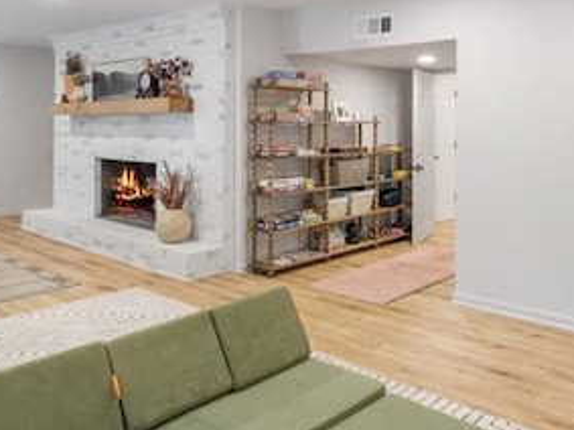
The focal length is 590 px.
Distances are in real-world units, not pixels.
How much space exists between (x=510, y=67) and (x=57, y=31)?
5.21 m

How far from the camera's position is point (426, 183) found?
6778mm

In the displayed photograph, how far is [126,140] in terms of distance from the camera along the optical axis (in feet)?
20.7

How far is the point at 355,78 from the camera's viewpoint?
246 inches

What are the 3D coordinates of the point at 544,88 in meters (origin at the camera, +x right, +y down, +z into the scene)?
(1.73, -0.87, 3.96)

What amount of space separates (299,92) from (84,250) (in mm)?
2788

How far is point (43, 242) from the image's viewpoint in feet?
21.3

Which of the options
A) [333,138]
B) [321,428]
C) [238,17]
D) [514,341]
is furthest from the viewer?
[333,138]

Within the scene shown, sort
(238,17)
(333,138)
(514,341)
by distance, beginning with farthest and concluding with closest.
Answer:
(333,138) → (238,17) → (514,341)

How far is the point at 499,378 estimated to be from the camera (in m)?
3.31

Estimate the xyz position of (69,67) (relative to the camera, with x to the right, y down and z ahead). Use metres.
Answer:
(-2.63, -1.79, 6.83)

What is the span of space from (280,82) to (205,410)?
3535 millimetres

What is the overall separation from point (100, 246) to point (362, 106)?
314 cm

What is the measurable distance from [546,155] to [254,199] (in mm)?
2533

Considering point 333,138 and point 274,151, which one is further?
point 333,138

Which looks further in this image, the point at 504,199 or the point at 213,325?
the point at 504,199

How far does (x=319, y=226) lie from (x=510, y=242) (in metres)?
1.98

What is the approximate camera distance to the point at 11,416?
70.6 inches

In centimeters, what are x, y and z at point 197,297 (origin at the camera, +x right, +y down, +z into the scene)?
(-70, 61, 469)

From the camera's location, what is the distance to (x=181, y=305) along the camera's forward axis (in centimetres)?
445

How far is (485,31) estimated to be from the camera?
4.16m

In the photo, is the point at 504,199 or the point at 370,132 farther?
the point at 370,132

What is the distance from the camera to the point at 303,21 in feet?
17.4
